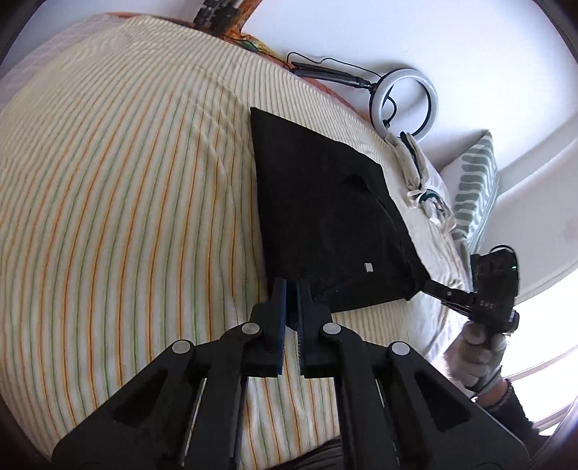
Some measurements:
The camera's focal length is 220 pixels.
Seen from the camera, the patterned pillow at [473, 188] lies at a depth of 26.5 inches.
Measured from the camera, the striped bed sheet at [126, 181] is 4.6 inches away.
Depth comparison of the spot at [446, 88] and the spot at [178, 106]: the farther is the spot at [446, 88].
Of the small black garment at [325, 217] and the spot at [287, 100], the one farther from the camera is the spot at [287, 100].
